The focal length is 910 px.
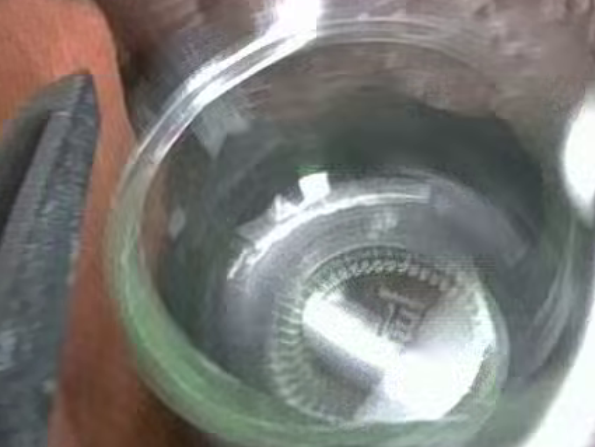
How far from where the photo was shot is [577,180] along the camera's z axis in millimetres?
204

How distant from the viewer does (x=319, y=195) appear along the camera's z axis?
0.210m

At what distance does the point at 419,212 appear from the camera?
207 mm

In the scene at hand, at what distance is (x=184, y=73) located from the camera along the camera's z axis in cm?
21.0

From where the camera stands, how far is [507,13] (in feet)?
0.694

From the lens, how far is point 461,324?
0.660 feet

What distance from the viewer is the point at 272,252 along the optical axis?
20.6 centimetres

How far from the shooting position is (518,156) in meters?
0.206

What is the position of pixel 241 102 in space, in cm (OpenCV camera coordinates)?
(-1.3, -2.8, 21.0)

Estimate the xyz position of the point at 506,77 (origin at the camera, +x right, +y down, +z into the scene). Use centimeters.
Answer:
(4.9, -3.4, 20.9)

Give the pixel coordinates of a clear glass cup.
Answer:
[345,299]
